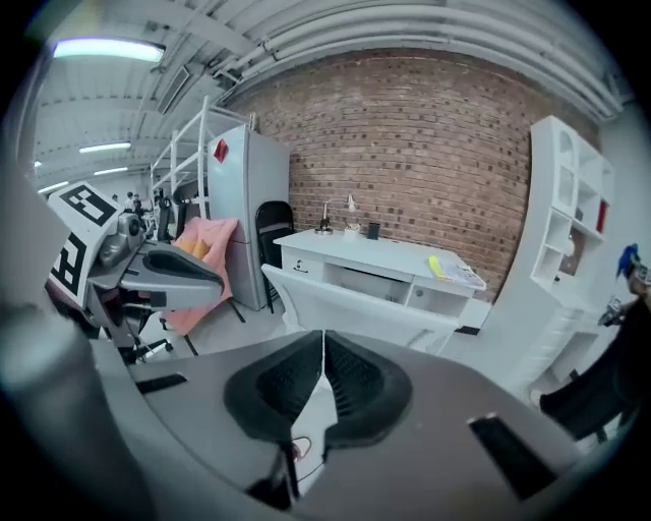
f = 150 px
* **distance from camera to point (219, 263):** 36.6 inches
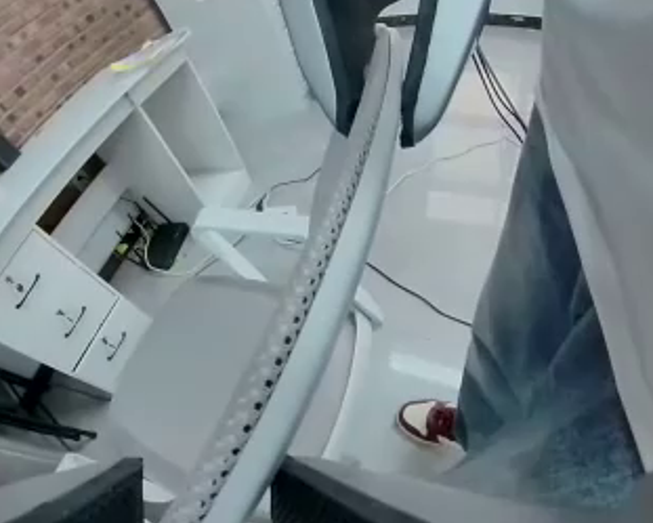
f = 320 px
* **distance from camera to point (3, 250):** 19.9 inches
